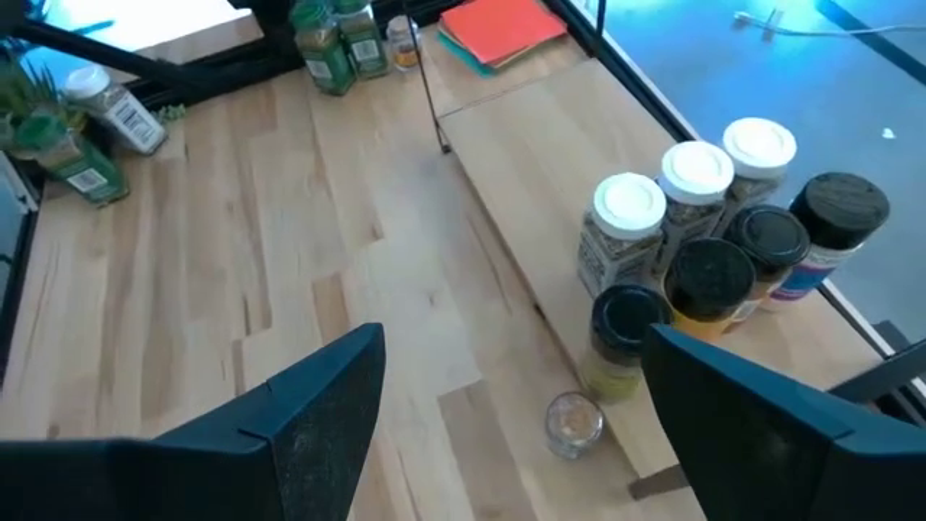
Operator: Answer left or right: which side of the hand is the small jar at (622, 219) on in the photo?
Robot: right
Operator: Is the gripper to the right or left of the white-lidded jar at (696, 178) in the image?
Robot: left
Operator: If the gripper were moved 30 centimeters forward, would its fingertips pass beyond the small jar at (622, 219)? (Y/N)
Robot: Y
